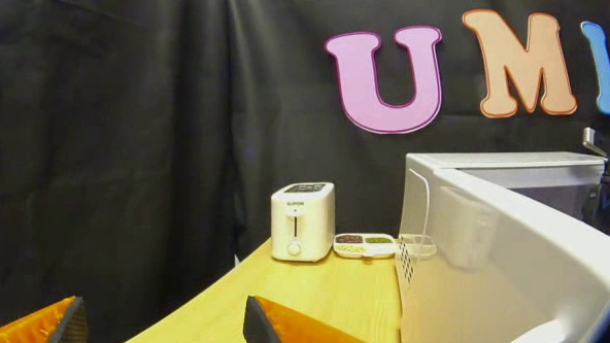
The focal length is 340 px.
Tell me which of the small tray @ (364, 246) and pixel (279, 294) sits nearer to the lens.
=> pixel (279, 294)
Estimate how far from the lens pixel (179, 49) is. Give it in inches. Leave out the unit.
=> 27.4
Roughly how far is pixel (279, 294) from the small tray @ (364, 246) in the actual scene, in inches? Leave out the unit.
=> 12.0
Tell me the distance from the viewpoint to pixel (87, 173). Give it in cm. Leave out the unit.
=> 44.0
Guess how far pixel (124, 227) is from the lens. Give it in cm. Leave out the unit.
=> 51.2
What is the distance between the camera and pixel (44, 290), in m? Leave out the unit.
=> 0.348
